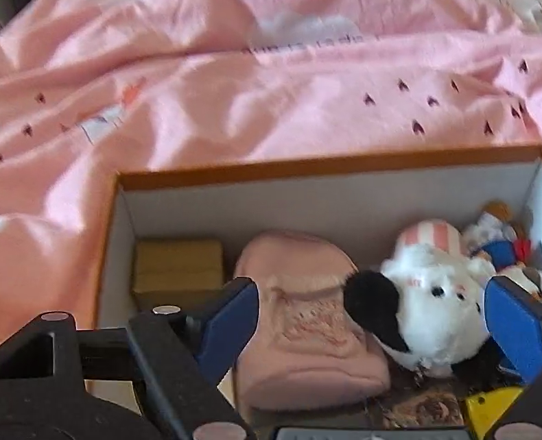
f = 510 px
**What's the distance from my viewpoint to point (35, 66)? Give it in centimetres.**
58.7 cm

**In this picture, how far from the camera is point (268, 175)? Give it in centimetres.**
31.8 cm

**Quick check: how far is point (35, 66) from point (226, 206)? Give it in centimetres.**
41.6 cm

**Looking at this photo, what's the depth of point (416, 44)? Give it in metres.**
0.546 m

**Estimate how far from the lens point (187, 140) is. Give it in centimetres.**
43.4 cm

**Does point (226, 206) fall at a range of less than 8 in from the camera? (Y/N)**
N

